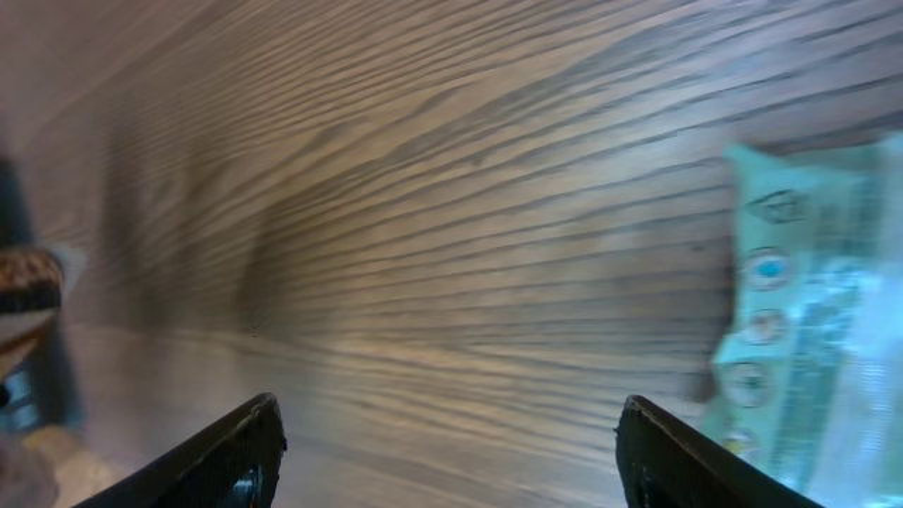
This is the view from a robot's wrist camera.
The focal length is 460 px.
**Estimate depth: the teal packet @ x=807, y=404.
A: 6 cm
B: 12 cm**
B: 12 cm

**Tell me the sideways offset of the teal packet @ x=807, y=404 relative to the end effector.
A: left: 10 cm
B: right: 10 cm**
B: right: 10 cm

